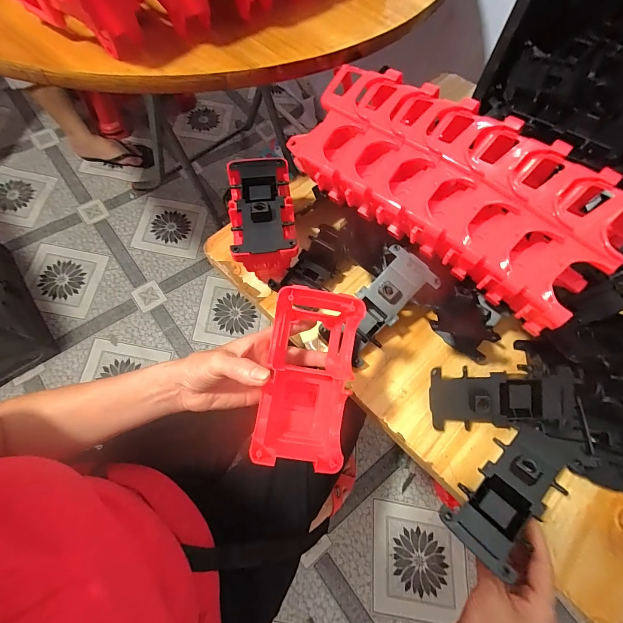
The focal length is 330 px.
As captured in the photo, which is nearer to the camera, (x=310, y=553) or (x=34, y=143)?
(x=310, y=553)

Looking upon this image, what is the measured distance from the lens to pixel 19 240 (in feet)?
3.51

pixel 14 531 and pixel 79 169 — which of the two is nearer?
pixel 14 531

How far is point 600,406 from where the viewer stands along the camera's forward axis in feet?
1.27

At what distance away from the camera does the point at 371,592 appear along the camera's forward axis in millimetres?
756

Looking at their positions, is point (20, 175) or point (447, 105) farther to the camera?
point (20, 175)

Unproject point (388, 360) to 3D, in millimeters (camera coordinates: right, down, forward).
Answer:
(100, 63, 423)

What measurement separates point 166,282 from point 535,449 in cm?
103.0

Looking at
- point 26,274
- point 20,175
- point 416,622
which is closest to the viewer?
point 416,622

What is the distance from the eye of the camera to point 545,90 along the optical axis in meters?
0.42

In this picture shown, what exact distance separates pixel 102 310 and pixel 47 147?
0.71m

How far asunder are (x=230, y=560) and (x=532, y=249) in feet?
1.55

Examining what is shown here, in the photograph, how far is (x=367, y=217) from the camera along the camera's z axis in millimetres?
426

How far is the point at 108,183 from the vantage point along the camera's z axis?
1187mm

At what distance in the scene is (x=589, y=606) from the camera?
1.063ft

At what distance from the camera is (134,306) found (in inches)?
39.89

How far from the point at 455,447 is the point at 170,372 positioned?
0.33 m

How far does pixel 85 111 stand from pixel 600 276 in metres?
1.68

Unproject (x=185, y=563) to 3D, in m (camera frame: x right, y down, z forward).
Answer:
(-0.123, 0.249, 0.328)

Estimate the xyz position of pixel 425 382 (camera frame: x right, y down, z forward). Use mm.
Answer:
(143, 89, 411)

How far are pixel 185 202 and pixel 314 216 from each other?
0.83 metres

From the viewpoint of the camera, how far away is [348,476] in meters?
0.83

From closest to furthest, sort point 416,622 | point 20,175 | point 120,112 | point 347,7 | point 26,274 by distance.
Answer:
1. point 347,7
2. point 416,622
3. point 26,274
4. point 20,175
5. point 120,112
